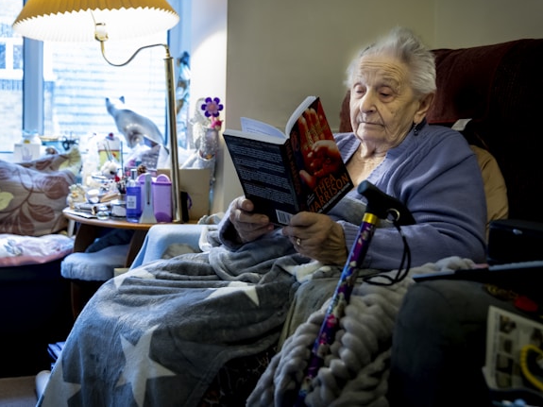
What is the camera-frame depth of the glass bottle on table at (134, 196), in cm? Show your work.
Edge pixels: (134, 178), (134, 220)
Real size across the line of sight ≈ 14.7 cm
Size in the image = 220 − 178 = 42 px
Focal length ≈ 640 px
Depth = focal length × real size ÷ size in the image = 640 × 14.7 ÷ 42 = 224.0 cm
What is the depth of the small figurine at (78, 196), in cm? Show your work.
Edge pixels: (74, 184), (74, 207)
Real size across the line of sight ≈ 9.6 cm
Size in the image = 207 − 184 = 23 px
Depth = focal length × real size ÷ size in the image = 640 × 9.6 ÷ 23 = 267.1 cm
